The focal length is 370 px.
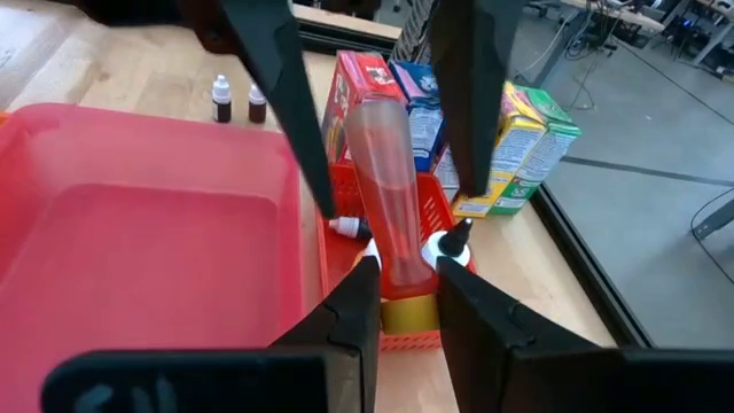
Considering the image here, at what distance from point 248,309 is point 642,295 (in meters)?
1.993

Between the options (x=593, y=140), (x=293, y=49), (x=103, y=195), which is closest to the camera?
(x=293, y=49)

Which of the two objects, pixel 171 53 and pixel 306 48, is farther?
pixel 306 48

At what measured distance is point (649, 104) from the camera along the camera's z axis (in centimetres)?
358.7

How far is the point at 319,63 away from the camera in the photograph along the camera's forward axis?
0.545m

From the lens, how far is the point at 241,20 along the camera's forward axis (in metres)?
0.096

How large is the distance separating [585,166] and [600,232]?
633 mm

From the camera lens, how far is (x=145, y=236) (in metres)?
0.280

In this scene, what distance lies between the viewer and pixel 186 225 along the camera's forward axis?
0.973 feet

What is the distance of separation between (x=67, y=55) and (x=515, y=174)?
0.495 m

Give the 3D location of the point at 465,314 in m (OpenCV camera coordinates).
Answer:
(0.020, 0.022, 0.077)

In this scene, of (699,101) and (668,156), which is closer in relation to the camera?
(668,156)

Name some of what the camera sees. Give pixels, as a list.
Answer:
- small red slotted basket [427,207]

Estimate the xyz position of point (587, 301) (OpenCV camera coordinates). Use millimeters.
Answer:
(215, 91, 361)

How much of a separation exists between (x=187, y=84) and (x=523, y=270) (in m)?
0.422

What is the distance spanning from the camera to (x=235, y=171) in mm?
315

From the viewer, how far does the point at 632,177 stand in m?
2.483

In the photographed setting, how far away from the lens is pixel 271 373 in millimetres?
35
